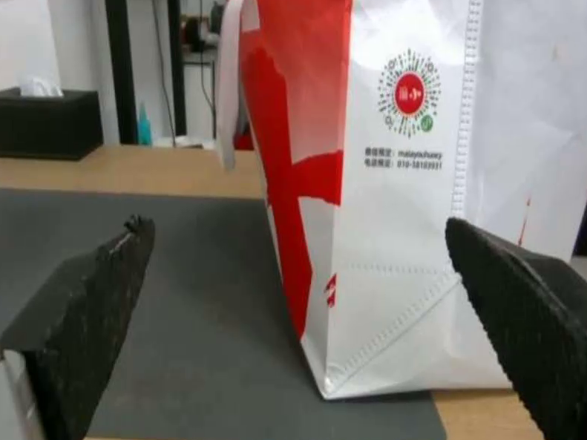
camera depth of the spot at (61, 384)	73 millimetres
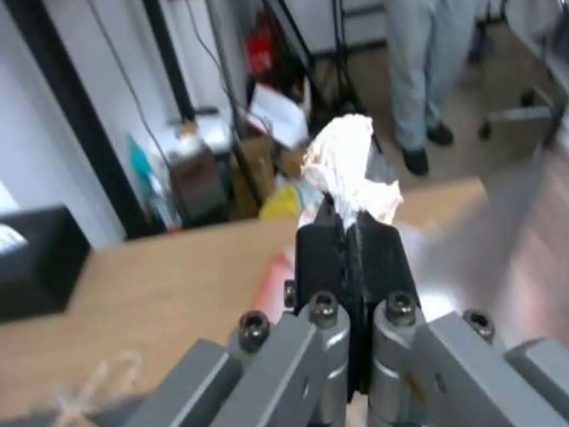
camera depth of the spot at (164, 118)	1254 millimetres
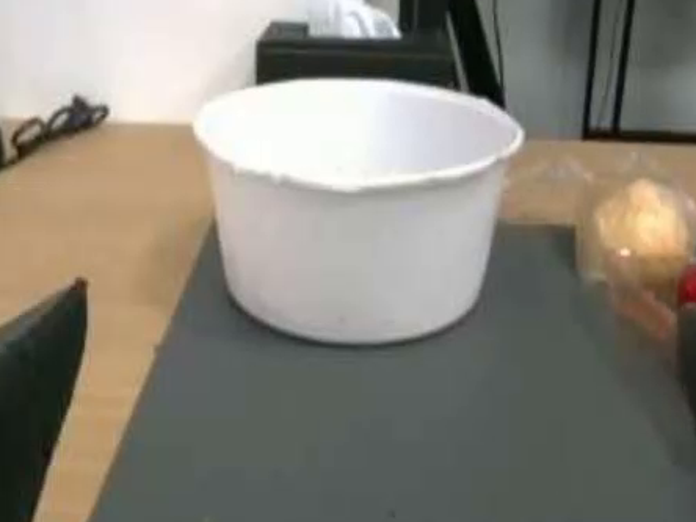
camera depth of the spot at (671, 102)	2972 millimetres
